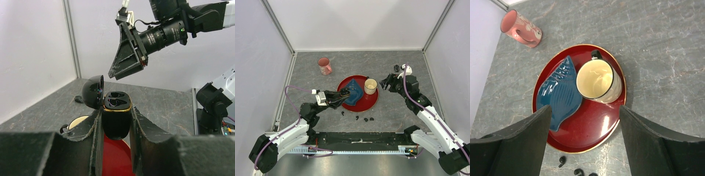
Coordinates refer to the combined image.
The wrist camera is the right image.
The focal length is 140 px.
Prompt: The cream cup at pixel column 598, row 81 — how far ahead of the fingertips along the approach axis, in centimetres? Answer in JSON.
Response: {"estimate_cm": 16.8}

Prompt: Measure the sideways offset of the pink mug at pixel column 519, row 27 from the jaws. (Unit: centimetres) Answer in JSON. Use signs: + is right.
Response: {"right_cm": -21.6}

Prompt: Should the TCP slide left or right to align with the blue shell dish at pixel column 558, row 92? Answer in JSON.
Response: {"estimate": "left"}

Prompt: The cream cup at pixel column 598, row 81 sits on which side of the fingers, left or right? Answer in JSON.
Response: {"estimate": "right"}

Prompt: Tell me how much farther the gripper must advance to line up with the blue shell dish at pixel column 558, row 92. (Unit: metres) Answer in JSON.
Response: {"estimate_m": 0.182}

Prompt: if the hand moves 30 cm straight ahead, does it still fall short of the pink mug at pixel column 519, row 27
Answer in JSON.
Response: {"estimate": true}

